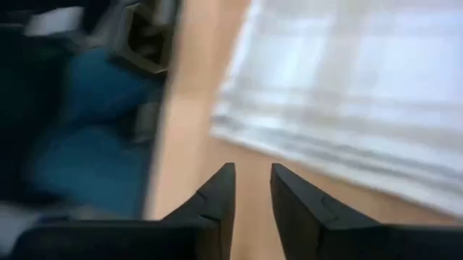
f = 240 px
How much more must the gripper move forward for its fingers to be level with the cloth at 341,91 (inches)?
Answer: 1.6
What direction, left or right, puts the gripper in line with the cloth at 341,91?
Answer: right
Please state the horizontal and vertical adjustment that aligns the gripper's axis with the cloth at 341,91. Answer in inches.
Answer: right 2.1 / up 1.2
